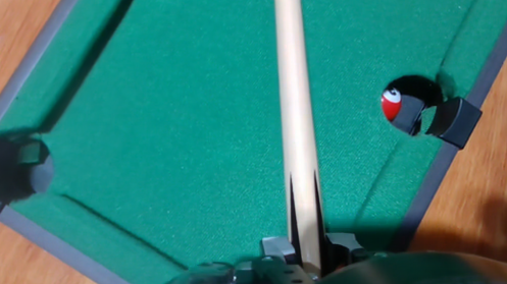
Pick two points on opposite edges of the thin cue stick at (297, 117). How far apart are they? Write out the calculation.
Actual size ≈ 1.2 cm
Opposite edges: (281, 119), (312, 117)
Size in pixels = √((312 − 281)² + (119 − 117)²) = 31 px
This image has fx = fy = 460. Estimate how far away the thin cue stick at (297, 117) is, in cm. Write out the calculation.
Depth = focal length × actual size / size in pixels = 460 × 1.2 / 31 = 17.8 cm
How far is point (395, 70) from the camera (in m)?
0.268
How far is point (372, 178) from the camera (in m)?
0.259
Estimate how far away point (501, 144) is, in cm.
31.5
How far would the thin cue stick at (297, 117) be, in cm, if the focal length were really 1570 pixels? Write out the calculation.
Depth = focal length × actual size / size in pixels = 1570 × 1.2 / 31 = 60.8 cm
